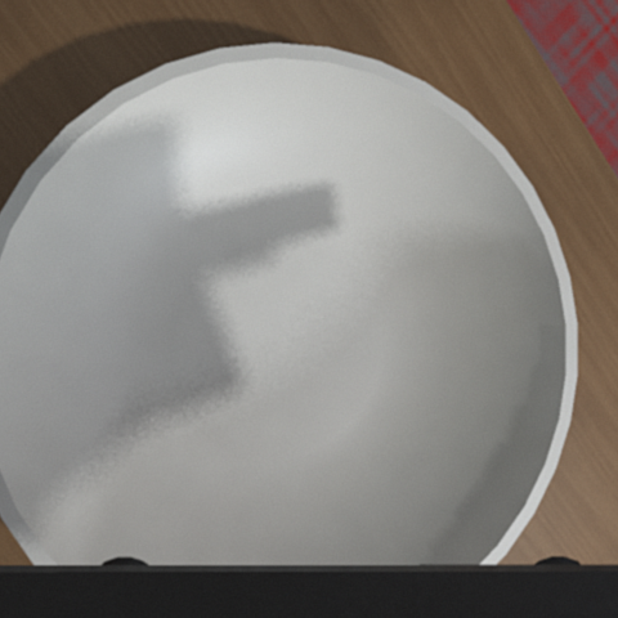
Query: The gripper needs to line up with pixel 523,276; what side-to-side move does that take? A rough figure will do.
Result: 0.04 meters right
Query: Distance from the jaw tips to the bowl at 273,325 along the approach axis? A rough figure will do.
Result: 0.06 meters
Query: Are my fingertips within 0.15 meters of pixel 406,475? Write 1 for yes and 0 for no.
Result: 1
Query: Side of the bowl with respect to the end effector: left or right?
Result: Left
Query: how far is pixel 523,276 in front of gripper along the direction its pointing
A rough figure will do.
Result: 0.06 meters
